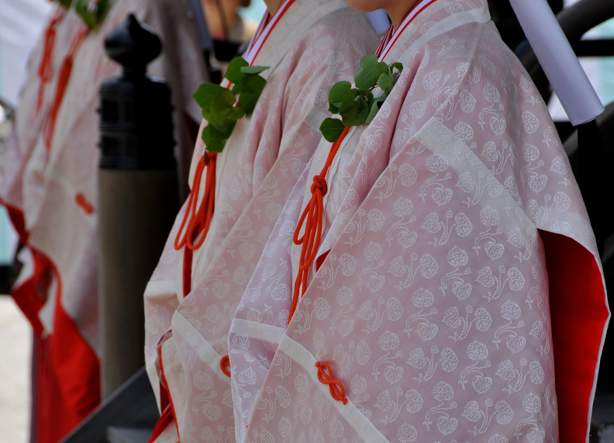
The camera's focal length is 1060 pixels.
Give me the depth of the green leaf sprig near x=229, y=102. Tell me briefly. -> Looks like 1.70m.
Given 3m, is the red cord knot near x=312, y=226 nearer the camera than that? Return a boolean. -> True
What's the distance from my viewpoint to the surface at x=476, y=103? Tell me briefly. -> Roughly 1.36m.
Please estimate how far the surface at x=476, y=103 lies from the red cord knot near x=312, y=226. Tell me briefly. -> Around 0.28m, point to point.
